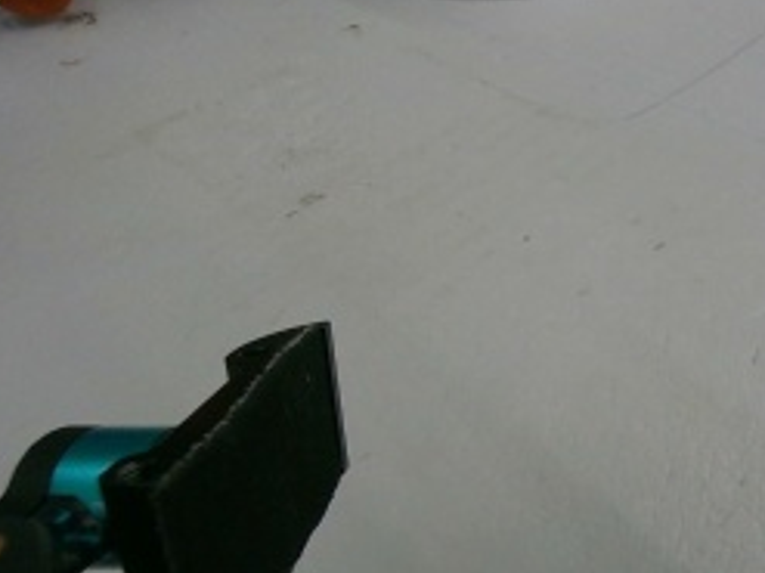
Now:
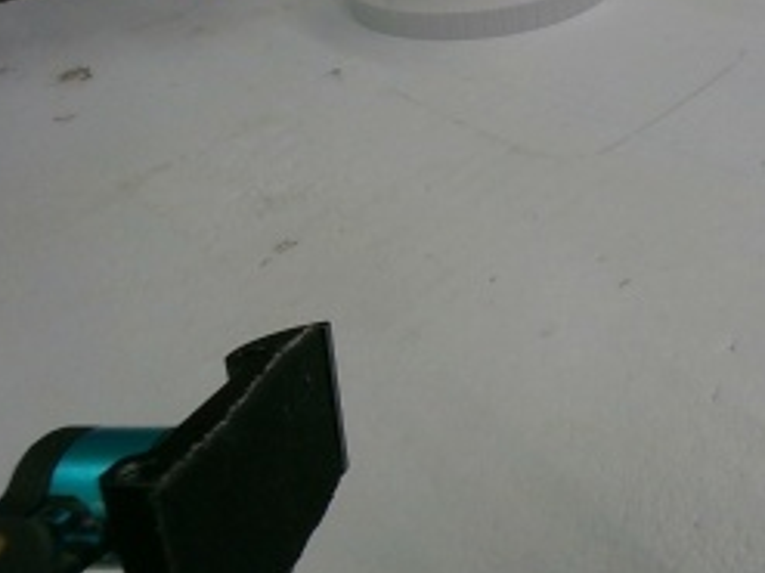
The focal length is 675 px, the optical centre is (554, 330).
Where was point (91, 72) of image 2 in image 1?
[95, 17]
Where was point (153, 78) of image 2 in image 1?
[162, 26]
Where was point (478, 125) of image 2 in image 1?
[504, 86]
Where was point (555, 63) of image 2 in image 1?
[580, 28]
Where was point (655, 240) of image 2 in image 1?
[688, 205]
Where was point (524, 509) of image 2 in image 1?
[569, 463]
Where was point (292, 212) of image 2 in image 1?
[316, 165]
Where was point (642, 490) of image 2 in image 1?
[686, 447]
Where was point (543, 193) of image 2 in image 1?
[573, 156]
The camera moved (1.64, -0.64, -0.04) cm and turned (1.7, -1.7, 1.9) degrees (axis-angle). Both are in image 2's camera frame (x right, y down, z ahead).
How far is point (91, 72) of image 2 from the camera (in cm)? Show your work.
Same point in image 1: (95, 17)
Lens distortion: small
With the camera's turn undone = (95, 17) rotated by (-1.7, 1.7, -1.9) degrees = (120, 61)
Disparity in x = 120 - 91 = 29 px
Pixels from centre = 120 - 554 = -434 px
Depth = (focal length × move right - pixels from centre × move ahead) / disparity = (675 × 1.64 - (-434) × (-0.04)) / 29 = (1107 - 17.36) / 29 = 1089.64 / 29 = 37.6 cm
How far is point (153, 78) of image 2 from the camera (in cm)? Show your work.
Same point in image 1: (162, 26)
Lens distortion: small
With the camera's turn undone = (162, 26) rotated by (-1.7, 1.7, -1.9) degrees = (184, 67)
Disparity in x = 184 - 153 = 31 px
Pixels from centre = 184 - 554 = -370 px
Depth = (focal length × move right - pixels from centre × move ahead) / disparity = (675 × 1.64 - (-370) × (-0.04)) / 31 = (1107 - 14.8) / 31 = 1092.2 / 31 = 35.2 cm
